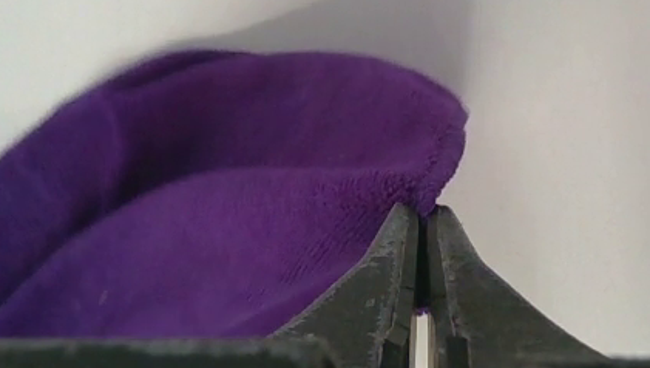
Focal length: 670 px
Distance from the purple towel at (187, 203) to the spot at (639, 322)? Report lengths in cm. Return JSON.
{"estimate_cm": 23.3}
Is the spot at (139, 34) more remote from the camera than the purple towel at (187, 203)? Return JSON.
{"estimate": true}
please estimate depth for the spot at (550, 215)
Report lengths in cm. Return JSON.
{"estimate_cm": 33.8}
Let me know the depth of the spot at (192, 194). Report lengths in cm. Return JSON.
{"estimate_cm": 33.2}
